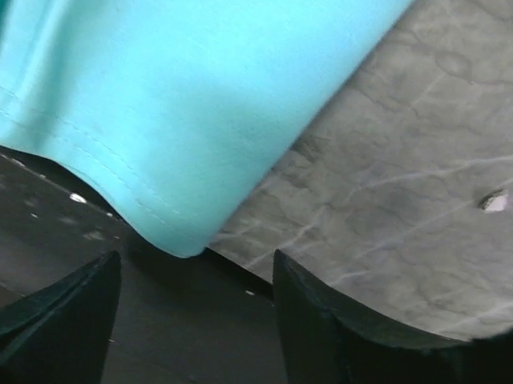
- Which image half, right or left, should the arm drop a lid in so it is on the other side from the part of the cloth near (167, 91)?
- Right.
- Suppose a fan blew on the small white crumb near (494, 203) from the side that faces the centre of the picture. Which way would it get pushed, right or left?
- Right.
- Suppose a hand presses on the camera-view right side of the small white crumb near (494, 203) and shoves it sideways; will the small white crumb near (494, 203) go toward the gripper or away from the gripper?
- Toward the gripper.
